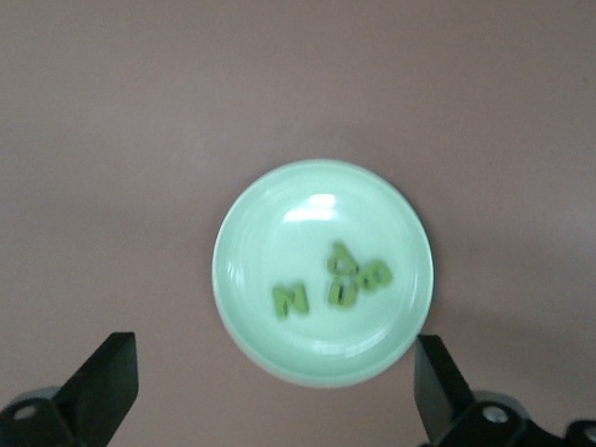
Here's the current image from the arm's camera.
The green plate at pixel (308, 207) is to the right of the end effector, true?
Yes.
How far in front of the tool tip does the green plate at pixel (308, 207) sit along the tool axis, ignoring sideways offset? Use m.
0.288 m.
